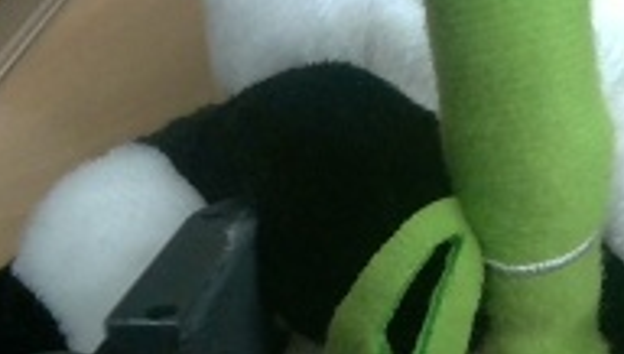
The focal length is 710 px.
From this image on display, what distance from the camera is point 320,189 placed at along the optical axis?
0.342 feet

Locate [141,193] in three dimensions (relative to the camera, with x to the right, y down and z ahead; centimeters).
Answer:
(-2.3, 0.2, 10.2)

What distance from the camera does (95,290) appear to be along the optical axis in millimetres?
95

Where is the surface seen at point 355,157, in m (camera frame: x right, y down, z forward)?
(0.007, -0.003, 0.109)

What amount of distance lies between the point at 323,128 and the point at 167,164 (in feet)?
0.080

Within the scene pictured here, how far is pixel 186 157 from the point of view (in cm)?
11.1

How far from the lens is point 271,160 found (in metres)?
0.106

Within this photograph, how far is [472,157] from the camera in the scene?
7.5 centimetres

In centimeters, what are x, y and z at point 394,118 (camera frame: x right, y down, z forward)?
(1.3, -0.9, 10.8)

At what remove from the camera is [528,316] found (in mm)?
81

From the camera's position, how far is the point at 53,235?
0.344 feet

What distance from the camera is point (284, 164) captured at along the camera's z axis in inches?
4.22

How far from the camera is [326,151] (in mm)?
111
